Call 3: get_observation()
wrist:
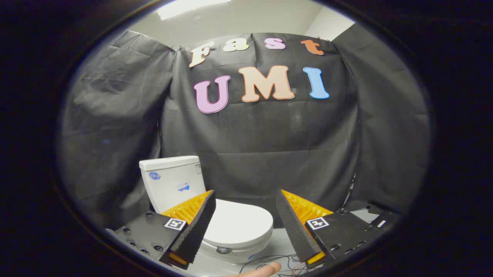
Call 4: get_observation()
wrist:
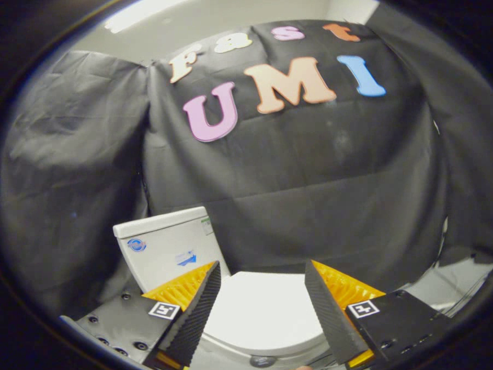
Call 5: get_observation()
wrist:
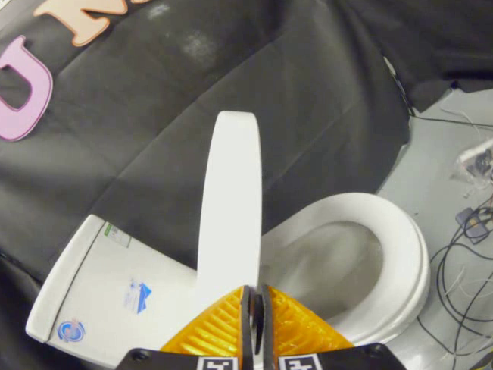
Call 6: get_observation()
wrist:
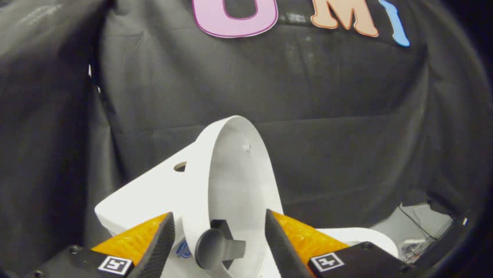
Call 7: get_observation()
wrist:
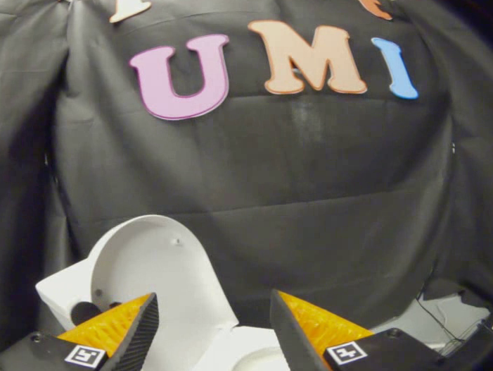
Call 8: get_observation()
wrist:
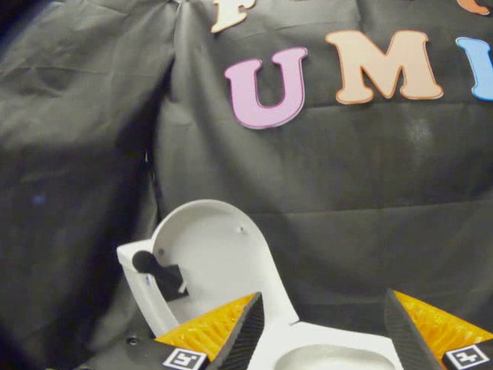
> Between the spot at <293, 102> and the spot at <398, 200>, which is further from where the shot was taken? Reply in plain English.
The spot at <293, 102>, it's more distant.
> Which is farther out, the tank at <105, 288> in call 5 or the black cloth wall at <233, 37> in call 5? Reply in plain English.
The black cloth wall lies farther out.
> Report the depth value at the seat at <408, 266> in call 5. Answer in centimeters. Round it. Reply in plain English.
24 cm, roughly.
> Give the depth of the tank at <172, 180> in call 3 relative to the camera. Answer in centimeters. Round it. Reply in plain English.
Close to 49 cm.
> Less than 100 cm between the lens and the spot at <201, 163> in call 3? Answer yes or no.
Yes.
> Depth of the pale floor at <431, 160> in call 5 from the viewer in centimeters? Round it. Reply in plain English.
Around 72 cm.
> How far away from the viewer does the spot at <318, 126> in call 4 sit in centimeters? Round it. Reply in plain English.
That's 65 cm.
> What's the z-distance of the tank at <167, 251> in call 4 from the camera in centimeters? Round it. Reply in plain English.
46 cm or so.
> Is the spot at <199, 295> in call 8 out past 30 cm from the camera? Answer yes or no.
Yes.
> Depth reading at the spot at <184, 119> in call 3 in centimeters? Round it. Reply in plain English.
It's roughly 87 cm from the lens.
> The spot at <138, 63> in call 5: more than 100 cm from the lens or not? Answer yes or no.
No.
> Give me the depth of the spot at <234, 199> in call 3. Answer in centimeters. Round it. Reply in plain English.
Roughly 81 cm.
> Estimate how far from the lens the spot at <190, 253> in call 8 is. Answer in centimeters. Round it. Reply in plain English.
Close to 49 cm.
